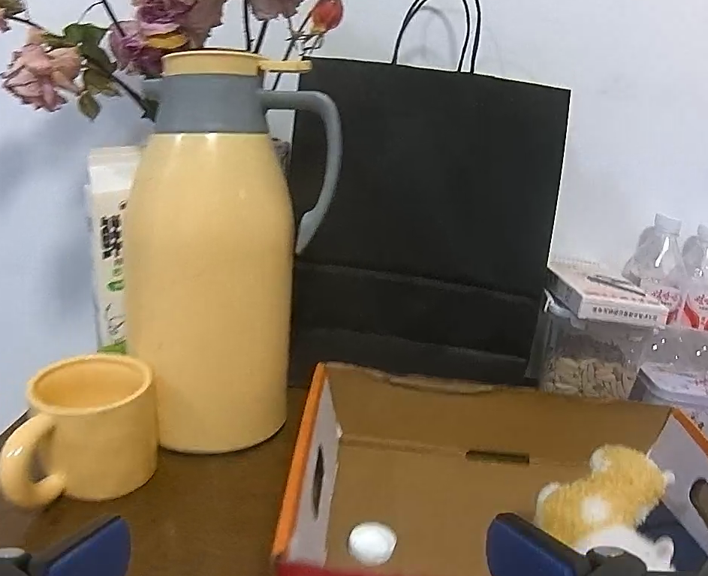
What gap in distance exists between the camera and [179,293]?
1.287 ft

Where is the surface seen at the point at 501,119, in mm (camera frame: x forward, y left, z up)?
(485, -134, 157)

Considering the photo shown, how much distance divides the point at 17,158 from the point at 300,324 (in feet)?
1.53

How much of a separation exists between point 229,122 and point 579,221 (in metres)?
0.41

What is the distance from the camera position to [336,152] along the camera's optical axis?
41.0 cm

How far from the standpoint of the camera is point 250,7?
0.42 metres

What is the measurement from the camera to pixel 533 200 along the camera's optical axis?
49.5 centimetres

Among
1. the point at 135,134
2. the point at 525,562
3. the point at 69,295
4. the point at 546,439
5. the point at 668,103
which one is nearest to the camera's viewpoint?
the point at 525,562

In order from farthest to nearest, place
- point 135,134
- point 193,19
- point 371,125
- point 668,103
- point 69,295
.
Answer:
point 69,295 > point 135,134 > point 668,103 > point 371,125 > point 193,19

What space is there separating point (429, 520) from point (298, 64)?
1.142 feet

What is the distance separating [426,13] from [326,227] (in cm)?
27.2

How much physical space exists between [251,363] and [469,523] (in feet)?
0.68

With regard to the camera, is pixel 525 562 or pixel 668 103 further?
pixel 668 103

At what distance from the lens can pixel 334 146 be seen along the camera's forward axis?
0.41 m

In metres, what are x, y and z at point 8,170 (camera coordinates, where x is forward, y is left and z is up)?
(0.655, 0.464, 0.181)

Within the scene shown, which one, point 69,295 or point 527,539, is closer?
point 527,539

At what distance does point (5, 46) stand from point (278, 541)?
731 mm

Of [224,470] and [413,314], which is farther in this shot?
[413,314]

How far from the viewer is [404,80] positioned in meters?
0.50

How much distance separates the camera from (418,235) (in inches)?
20.66

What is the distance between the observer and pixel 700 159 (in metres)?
0.57

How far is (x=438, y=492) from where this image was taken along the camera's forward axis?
41.0cm

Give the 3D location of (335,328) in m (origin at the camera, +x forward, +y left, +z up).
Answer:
(0.552, 0.018, -0.040)
